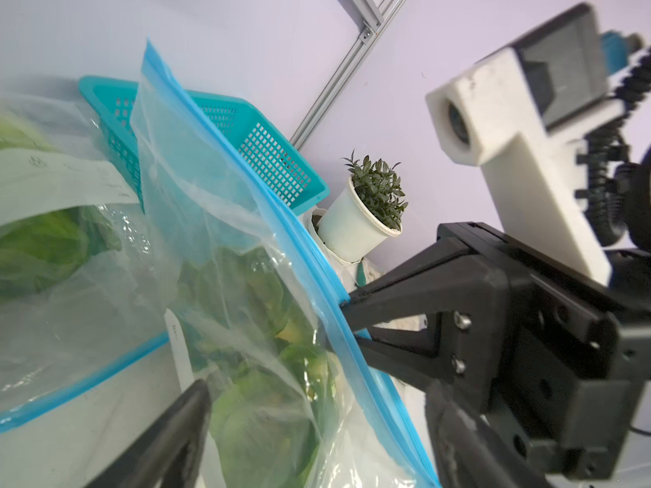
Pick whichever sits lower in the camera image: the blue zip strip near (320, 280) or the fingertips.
the fingertips
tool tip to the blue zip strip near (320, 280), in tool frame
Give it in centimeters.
0.2 cm to the left / 1.1 cm up / 5.0 cm forward
